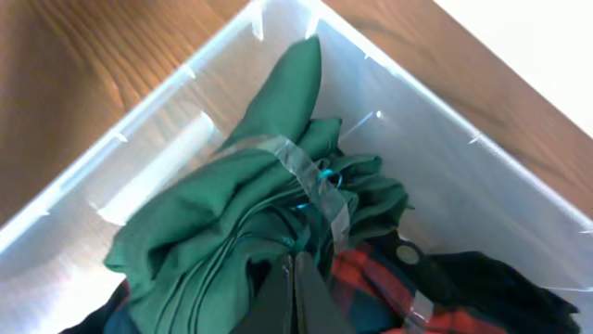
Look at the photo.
Question: How far from the camera would you say the green cloth at (232, 213) is? A rough figure will do.
Answer: ~13 cm

Question: Say how far the green cloth at (232, 213) is from point (165, 266). A rough figure will do.
Answer: ~3 cm

Question: How far from the camera would you say point (572, 57) is? A rough figure will do.
Answer: ~30 cm

